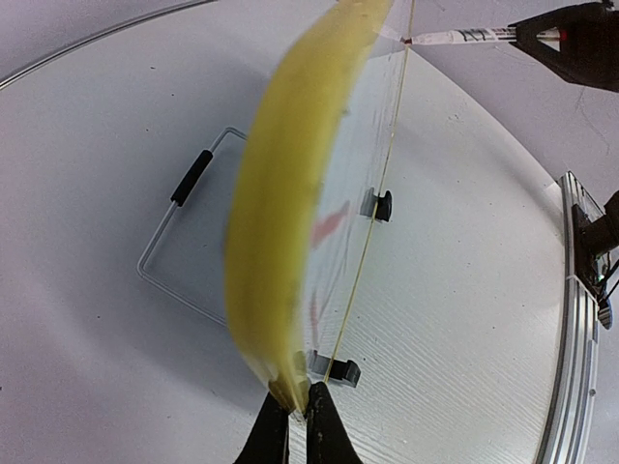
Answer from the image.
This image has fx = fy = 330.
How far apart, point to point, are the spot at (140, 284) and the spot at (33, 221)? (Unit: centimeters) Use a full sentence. The 3D distance between the spot at (140, 284) and the spot at (33, 221) comes to 10.4cm.
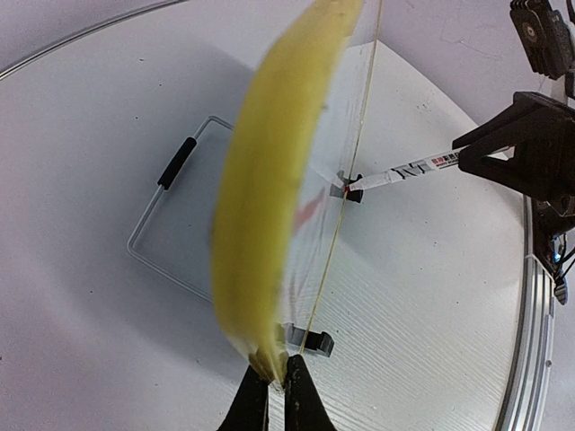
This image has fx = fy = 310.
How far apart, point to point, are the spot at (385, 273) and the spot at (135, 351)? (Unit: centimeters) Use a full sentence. The 3D distance between the spot at (385, 273) and the spot at (135, 351) comes to 22.8cm.
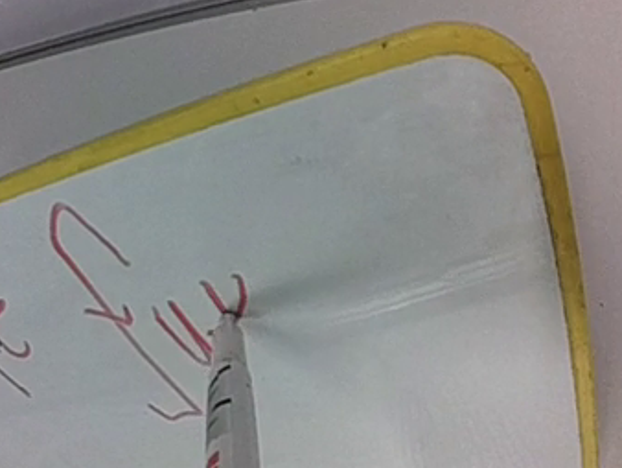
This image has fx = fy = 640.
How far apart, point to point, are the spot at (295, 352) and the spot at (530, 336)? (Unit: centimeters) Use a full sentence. The 3D distance between the spot at (295, 352) and the spot at (530, 336) comes to 6.6cm.
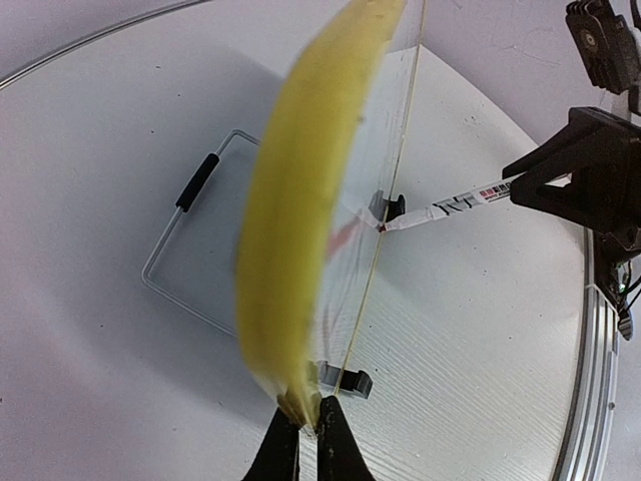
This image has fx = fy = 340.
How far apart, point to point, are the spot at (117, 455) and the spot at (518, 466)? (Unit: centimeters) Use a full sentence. The 3D distance between the spot at (117, 455) and the spot at (518, 466) comes to 33.1cm.
